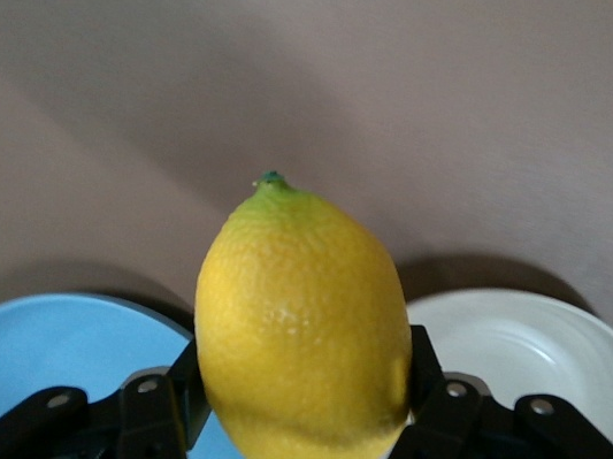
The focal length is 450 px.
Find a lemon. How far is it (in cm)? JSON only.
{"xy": [305, 333], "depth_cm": 10.6}
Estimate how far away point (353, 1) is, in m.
0.218
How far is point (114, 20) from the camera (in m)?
0.227
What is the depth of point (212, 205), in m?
0.252
